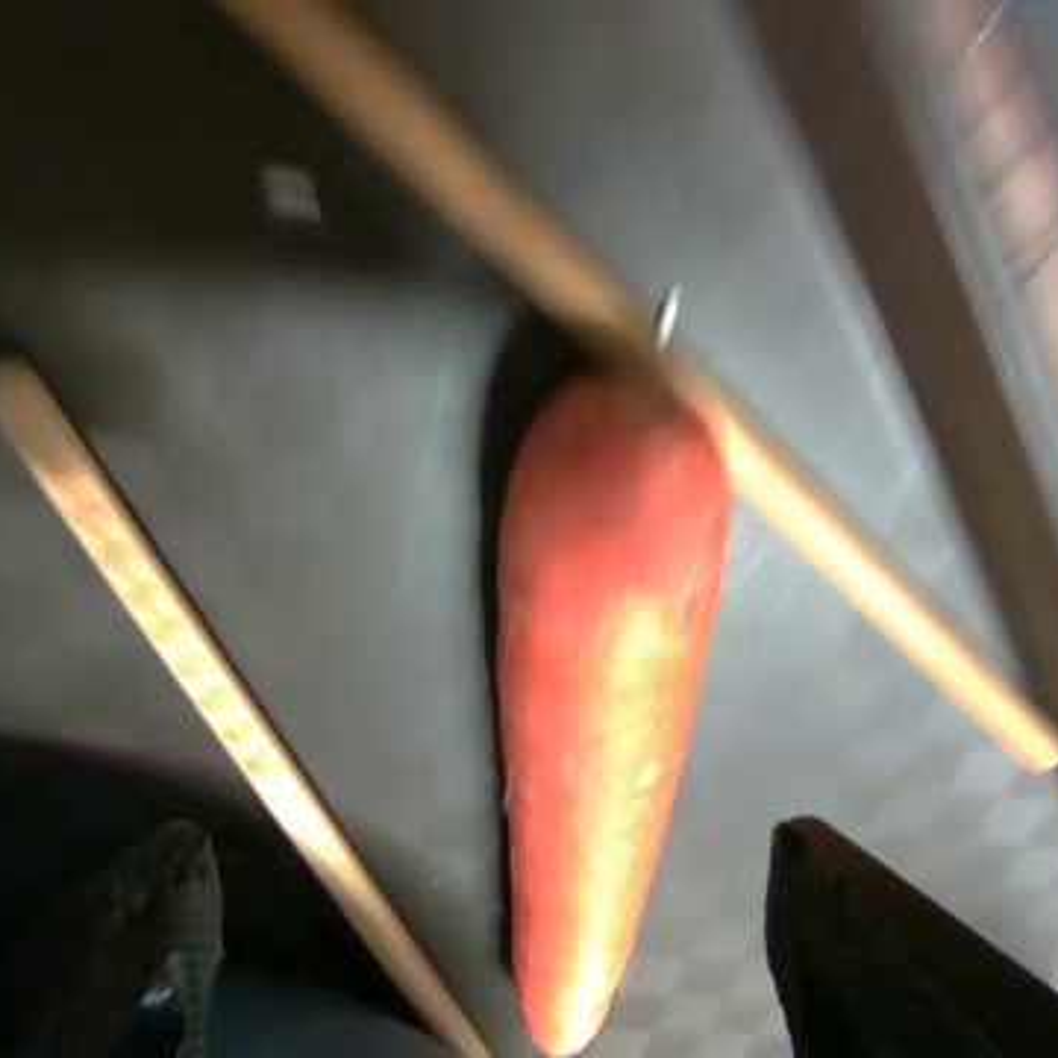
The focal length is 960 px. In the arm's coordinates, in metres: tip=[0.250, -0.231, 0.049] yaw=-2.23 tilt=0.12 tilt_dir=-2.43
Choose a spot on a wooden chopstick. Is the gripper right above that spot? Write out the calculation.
Wooden chopstick: at (339, 57)
Where the gripper would land: (441, 574)
Offset right in the image ≈ -0.011 m
Offset up in the image ≈ 0.071 m
Image right, in the arm's axes = (cos(yaw), sin(yaw)) = (cos(-2.23), sin(-2.23)) = (-0.612, -0.790)
Image up, in the arm's axes = (-sin(yaw), cos(yaw)) = (0.790, -0.612)
Move = offset right × image right + offset up × image up = -0.011 × (-0.612, -0.790) + 0.071 × (0.790, -0.612) = (0.063, -0.035) m
Target = tip + move = (0.250, -0.231) + (0.063, -0.035) = (0.313, -0.266) m
Distance to move = √(0.063² + (-0.035)²) = 0.072 m
Lined up (within 0.02 m)? 0.072 ≥ 0.02, so no
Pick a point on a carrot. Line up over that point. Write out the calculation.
Carrot: at (612, 545)
Where the gripper would land: (441, 574)
Offset right in the image ≈ 0.021 m
Offset up in the image ≈ 0.016 m
Image right, in the arm's axes = (cos(yaw), sin(yaw)) = (cos(-2.23), sin(-2.23)) = (-0.612, -0.790)
Image up, in the arm's axes = (-sin(yaw), cos(yaw)) = (0.790, -0.612)
Move = offset right × image right + offset up × image up = 0.021 × (-0.612, -0.790) + 0.016 × (0.790, -0.612) = (0.000, -0.026) m
Target = tip + move = (0.250, -0.231) + (0.000, -0.026) = (0.250, -0.257) m
Distance to move = √(0.000² + (-0.026)²) = 0.026 m
Lined up to begin with (within 0.02 m)? 0.026 ≥ 0.02, so no
